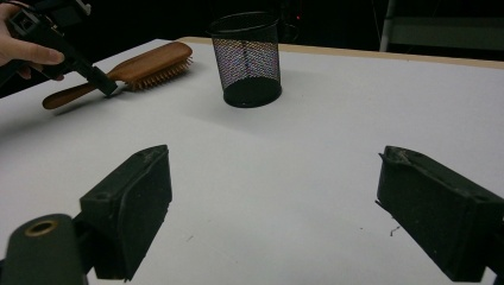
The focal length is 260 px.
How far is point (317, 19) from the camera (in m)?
1.855
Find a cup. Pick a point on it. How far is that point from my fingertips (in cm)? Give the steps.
Where the fingertips would meet: pixel (272, 161), depth ≈ 11.2 cm
Cup: pixel (241, 32), depth ≈ 27.8 cm
Ahead = object depth - fingertip depth = 27.8 - 11.2 = 16.6 cm
Right of the fingertips ≈ -1.9 cm
Down from the fingertips ≈ -12.7 cm
Straight-line distance = sqrt(ahead^2 + right^2 + down^2) = sqrt(16.6^2 + (-1.9)^2 + (-12.7)^2) = 21.0 cm
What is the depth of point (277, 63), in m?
0.329
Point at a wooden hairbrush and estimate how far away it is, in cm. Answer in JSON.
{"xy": [155, 67], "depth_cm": 41.2}
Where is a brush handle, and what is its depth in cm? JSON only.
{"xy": [65, 96], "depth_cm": 38.8}
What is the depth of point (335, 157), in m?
0.242
